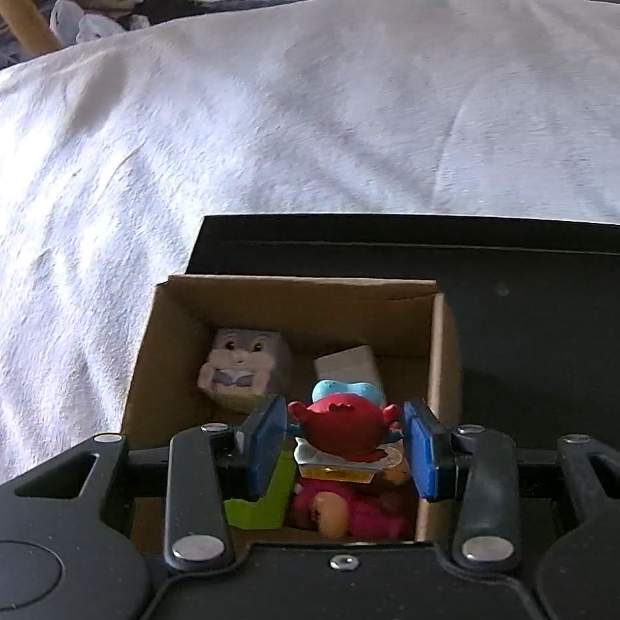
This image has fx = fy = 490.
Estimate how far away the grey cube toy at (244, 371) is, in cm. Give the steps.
Real size ≈ 5.1 cm
Endpoints: (238, 412), (251, 329)
Size in the image = √((251 - 238)² + (412 - 329)²) = 84 px
Distance from the camera = focal length · real size / size in the image = 490 · 5.1 / 84 = 29.8 cm
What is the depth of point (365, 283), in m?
0.237
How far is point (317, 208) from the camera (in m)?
0.394
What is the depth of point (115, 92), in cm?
55.7
